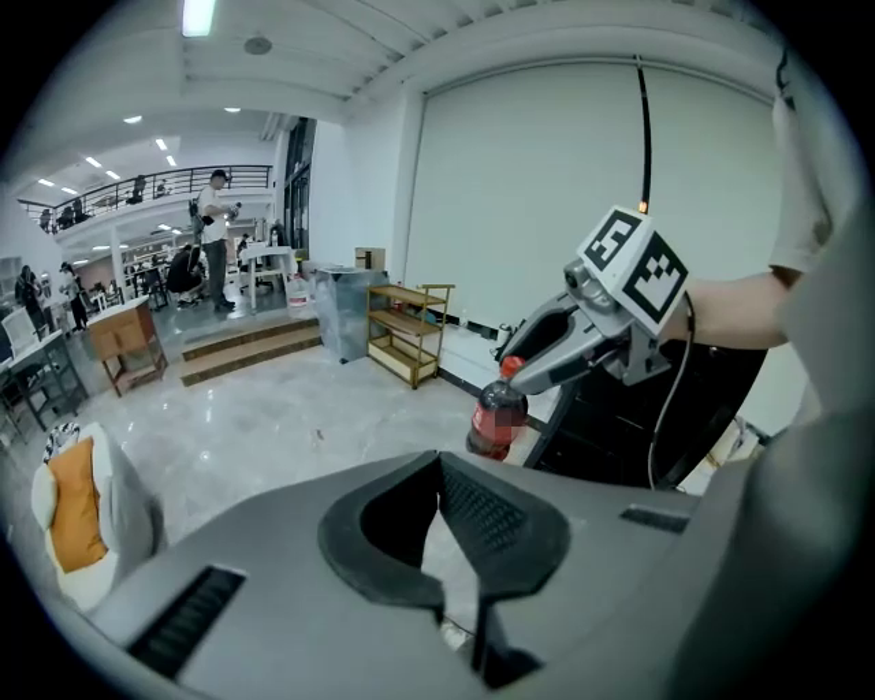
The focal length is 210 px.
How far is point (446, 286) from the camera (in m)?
1.46
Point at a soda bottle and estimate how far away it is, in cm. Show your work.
Pixel: (502, 409)
Endpoints: (479, 399), (526, 415)
Span in pixels = √((526 − 479)² + (415 − 399)²) = 50 px
Physical span ≈ 5.4 cm
Distance = focal length × physical span ÷ span in pixels = 210 × 5.4 ÷ 50 = 22.7 cm
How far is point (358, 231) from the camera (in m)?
2.08
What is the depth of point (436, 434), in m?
1.26
